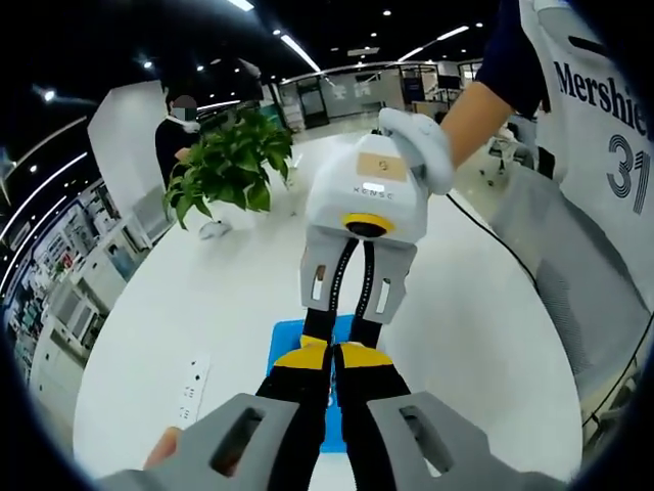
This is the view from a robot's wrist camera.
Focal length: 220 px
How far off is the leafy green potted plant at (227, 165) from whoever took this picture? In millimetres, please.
About 411 millimeters.
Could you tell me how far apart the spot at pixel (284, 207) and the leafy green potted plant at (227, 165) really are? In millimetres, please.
About 276 millimeters.
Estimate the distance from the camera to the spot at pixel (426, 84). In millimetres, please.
About 4508 millimeters.
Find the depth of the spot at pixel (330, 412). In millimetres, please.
About 207 millimeters.
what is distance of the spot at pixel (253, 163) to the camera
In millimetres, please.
About 411 millimeters.
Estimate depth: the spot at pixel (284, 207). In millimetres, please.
About 671 millimeters.
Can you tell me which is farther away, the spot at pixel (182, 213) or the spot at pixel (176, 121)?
The spot at pixel (176, 121).
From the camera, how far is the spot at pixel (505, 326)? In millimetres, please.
About 229 millimeters.
